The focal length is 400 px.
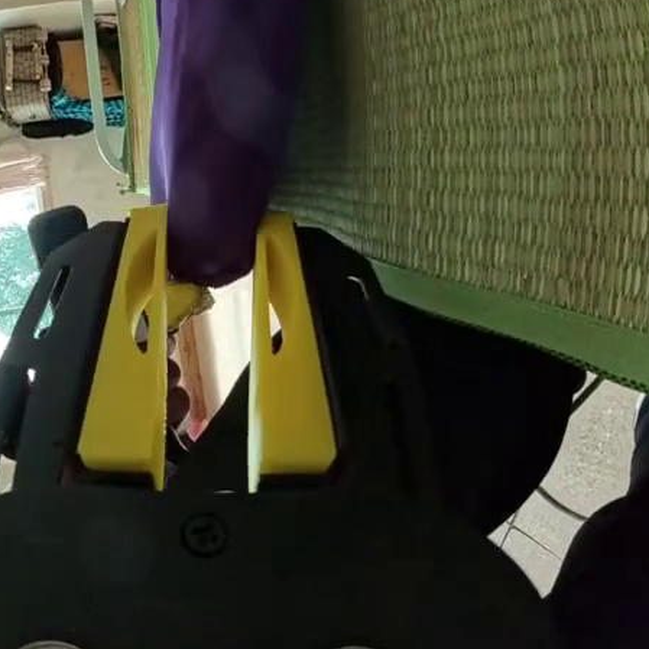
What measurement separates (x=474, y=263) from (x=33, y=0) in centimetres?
227.2

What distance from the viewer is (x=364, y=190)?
5.93 inches

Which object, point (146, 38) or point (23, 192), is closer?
point (146, 38)

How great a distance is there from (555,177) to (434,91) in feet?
0.154

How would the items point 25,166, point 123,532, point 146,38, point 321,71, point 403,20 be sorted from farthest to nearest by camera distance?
point 25,166 > point 146,38 > point 321,71 > point 403,20 > point 123,532

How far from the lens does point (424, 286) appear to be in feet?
0.464

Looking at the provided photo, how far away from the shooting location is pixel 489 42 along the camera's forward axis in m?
0.091

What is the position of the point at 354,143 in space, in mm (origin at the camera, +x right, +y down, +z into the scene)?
(14, -68, 148)

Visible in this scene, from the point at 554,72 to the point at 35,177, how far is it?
9.932ft

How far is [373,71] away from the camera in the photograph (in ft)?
0.418

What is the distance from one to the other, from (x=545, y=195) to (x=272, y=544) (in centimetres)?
9.6

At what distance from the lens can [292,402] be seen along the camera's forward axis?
0.076 meters

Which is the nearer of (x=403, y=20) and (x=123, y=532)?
(x=123, y=532)

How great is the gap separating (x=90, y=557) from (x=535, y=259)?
11.3 cm

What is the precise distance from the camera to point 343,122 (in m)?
0.149

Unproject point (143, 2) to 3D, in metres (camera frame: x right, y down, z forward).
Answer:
(-0.253, -0.486, 0.436)

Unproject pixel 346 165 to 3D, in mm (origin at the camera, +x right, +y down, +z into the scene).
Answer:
(11, -63, 156)

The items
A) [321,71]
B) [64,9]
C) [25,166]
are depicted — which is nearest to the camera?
[321,71]

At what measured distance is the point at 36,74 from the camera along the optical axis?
144.1 cm

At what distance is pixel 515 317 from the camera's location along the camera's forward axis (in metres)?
0.115

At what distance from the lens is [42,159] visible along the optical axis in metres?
2.125

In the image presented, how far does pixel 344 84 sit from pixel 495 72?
0.068m
